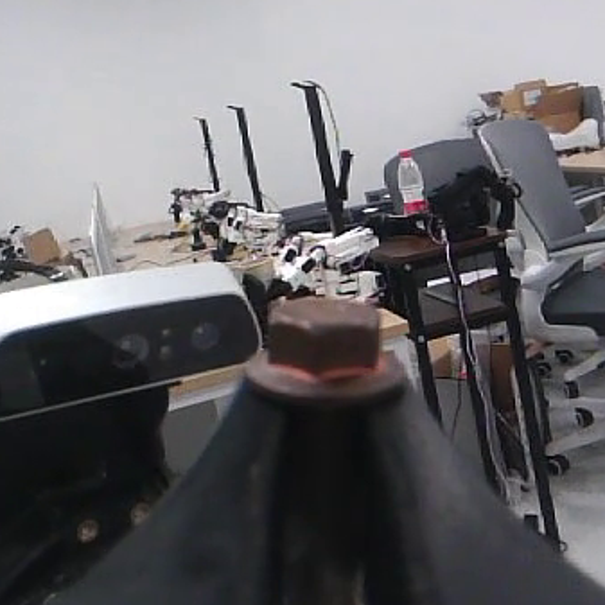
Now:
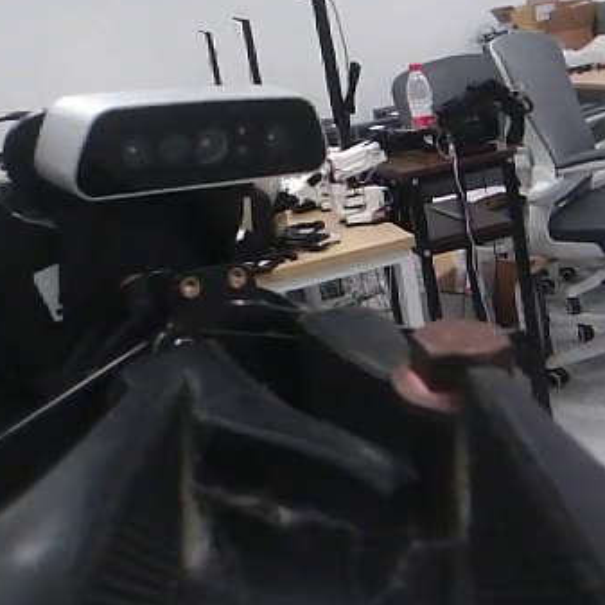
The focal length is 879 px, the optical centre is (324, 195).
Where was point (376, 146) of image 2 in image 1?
[368, 232]
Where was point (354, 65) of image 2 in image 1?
[346, 153]
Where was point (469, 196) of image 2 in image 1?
[462, 280]
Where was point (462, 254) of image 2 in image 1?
[457, 338]
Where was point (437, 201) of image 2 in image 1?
[431, 285]
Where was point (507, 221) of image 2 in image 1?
[500, 306]
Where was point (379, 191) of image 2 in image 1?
[372, 276]
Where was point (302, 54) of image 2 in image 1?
[296, 141]
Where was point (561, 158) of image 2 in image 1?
[552, 242]
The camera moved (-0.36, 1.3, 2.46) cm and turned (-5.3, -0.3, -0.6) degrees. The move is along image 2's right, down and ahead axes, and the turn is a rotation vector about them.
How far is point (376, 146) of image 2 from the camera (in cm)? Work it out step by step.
Match in image 1: (368, 232)
Lens distortion: small
Without the rotation = (368, 232) rotated by (5.3, 0.3, 0.6) degrees = (373, 151)
Disparity in y = 151 − 146 = 5 px, too small to triangulate
Depth ≈ 217.6 cm
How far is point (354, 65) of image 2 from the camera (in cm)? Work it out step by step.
Match in image 1: (346, 153)
Lens distortion: small
Without the rotation = (346, 153) rotated by (5.3, 0.3, 0.6) degrees = (352, 71)
Disparity in y = 71 − 65 = 6 px, too small to triangulate
Depth ≈ 225.1 cm
